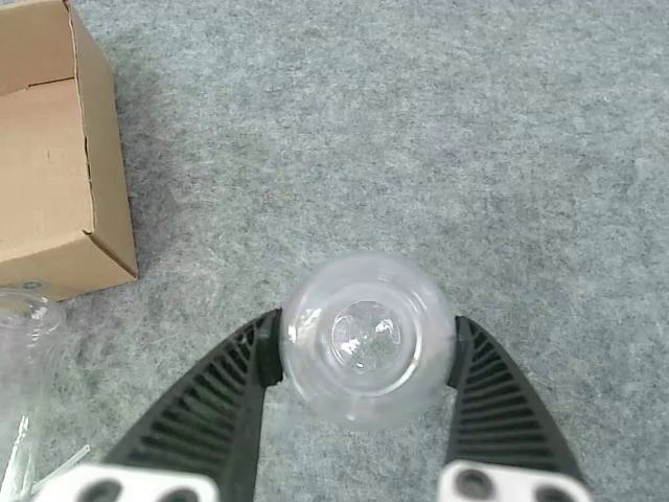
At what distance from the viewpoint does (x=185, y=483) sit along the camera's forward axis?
0.247ft

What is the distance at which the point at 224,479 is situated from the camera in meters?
0.080

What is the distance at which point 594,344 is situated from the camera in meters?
0.225

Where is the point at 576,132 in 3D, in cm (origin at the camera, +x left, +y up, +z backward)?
(-13.4, 6.9, -27.3)

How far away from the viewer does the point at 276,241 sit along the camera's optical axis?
10.00 inches

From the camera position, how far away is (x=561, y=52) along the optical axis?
297 millimetres

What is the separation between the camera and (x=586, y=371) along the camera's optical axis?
0.221 m

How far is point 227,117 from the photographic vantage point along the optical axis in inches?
11.34

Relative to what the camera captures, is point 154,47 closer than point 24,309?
No

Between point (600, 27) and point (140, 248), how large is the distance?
1.029 feet

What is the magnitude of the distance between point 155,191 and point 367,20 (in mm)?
178

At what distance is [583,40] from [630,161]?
92 mm

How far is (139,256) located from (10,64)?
0.146 m

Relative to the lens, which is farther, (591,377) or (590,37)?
(590,37)

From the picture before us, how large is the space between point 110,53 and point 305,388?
11.47 inches

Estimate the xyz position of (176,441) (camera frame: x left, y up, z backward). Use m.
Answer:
(0.030, -0.034, -0.085)

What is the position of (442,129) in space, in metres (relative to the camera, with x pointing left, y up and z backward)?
(-0.058, 0.072, -0.278)

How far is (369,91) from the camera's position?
0.957ft

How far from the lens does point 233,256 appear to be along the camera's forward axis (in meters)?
0.251

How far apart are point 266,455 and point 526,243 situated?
166 millimetres

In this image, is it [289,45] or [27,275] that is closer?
[27,275]
